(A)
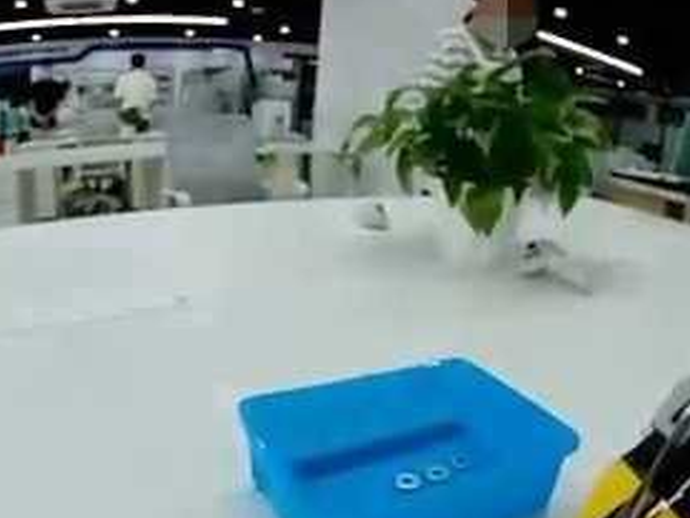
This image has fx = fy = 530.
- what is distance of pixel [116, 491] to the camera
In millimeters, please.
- 280 mm.
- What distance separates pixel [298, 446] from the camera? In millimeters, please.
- 315 mm.
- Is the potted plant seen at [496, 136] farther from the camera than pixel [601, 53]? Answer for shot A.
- No.
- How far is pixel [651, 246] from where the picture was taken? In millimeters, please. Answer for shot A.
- 1071 mm.
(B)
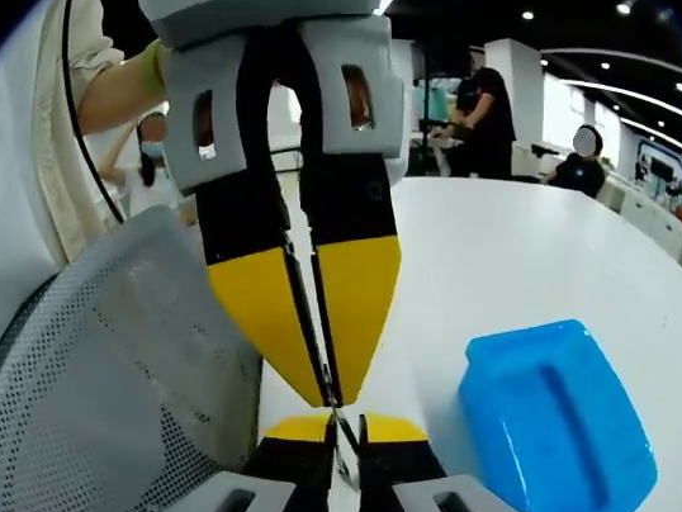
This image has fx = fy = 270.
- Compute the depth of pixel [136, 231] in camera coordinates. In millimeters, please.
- 164 mm.
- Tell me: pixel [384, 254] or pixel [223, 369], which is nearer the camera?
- Pixel [384, 254].
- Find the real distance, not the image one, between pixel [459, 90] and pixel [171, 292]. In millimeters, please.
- 2215 mm.
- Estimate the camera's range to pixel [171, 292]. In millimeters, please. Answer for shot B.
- 182 mm.
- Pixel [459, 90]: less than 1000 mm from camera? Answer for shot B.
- No.
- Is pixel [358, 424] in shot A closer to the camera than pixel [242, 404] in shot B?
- No.
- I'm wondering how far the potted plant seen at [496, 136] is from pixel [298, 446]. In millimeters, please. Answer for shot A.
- 517 mm.
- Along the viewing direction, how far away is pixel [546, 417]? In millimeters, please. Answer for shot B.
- 135 mm.
